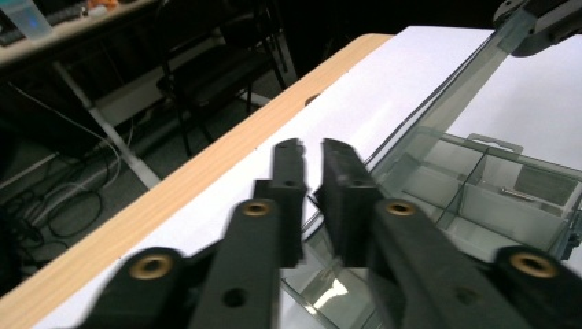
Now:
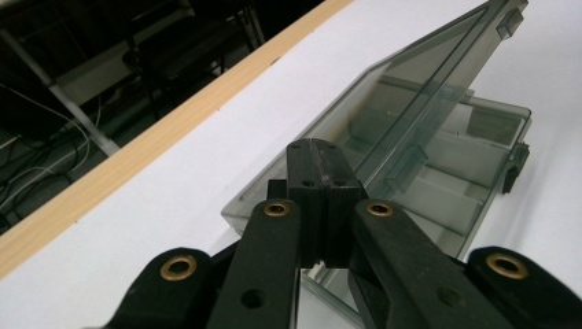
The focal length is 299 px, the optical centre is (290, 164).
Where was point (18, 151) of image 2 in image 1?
[55, 167]
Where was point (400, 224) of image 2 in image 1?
on the gripper
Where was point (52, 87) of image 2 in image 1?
[92, 109]
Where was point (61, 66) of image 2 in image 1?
[100, 90]
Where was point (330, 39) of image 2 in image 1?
[365, 79]
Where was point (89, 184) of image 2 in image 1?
[131, 217]
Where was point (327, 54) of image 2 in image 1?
[363, 95]
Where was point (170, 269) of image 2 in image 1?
on the gripper
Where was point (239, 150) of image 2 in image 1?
hidden
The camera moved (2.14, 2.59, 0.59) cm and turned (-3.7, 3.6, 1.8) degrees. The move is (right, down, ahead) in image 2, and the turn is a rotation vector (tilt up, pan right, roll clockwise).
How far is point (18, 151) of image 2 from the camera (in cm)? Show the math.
Same point in image 1: (55, 167)
Lens distortion: small
Corrected for the turn = (55, 167) rotated by (3.7, -3.6, -1.8) degrees = (23, 155)
Disparity in x = 23 - 18 = 5 px, too small to triangulate
Depth ≈ 165.3 cm
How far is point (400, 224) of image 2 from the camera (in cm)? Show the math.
Same point in image 1: it moves with the camera, so can't triangulate
Depth ≈ 7.0 cm
